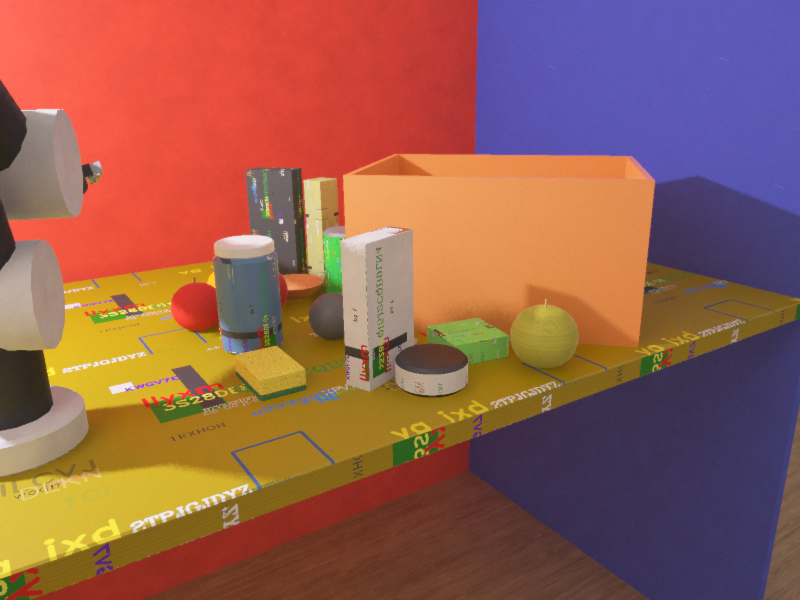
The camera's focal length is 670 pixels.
**depth from camera for the box near 319,219
Round it.**
about 114 cm

**How far is the jar near 247,293 from me, looking through this camera? Round it.**
about 84 cm

**ok so pixel 257,282 and the bowl near 302,283, which one is further away from the camera in this shot**
the bowl near 302,283

**Of pixel 497,477 and pixel 62,177, which is a longer way from the camera?**
pixel 497,477

**Does pixel 40,14 appear deeper in the image than pixel 438,320? Reply YES or NO.**
YES

**does the camera sit more than 190 cm from pixel 140,239
Reply YES or NO.**
NO

**Along the viewing direction, how far away is pixel 19,154? Round it.**
about 59 cm

